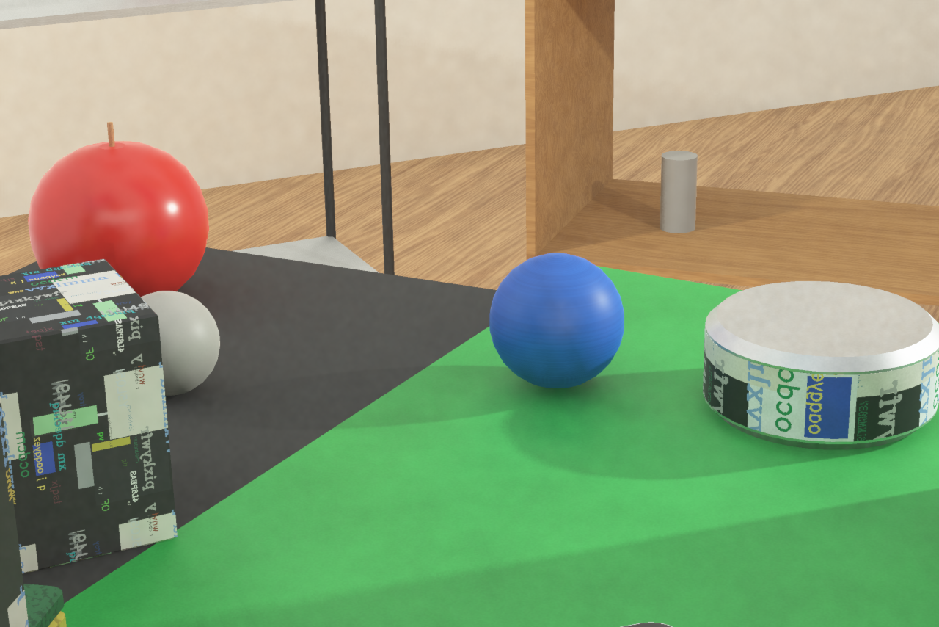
Prompt: If I'm looking through this camera, how far away is the can at (x=821, y=364), in cm?
Response: ~59.0 cm.

Prompt: Which of the spot at pixel (x=686, y=558) or the ball at (x=557, y=320) is the shorter distance from the camera?
Response: The spot at pixel (x=686, y=558).

Prompt: The spot at pixel (x=147, y=299) or the spot at pixel (x=348, y=51): which one is farther away from the camera?
Response: The spot at pixel (x=348, y=51).

Prompt: Measure the ball at (x=557, y=320) to the can at (x=821, y=364), straight line. (Unit: cm)
Response: ~9.7 cm.

Prompt: Which one is closer up, the spot at pixel (x=572, y=300) or the spot at pixel (x=593, y=251)?
Response: The spot at pixel (x=572, y=300).

Prompt: i need the depth for the spot at pixel (x=399, y=416)
(Unit: cm)
Response: ~63.5 cm.

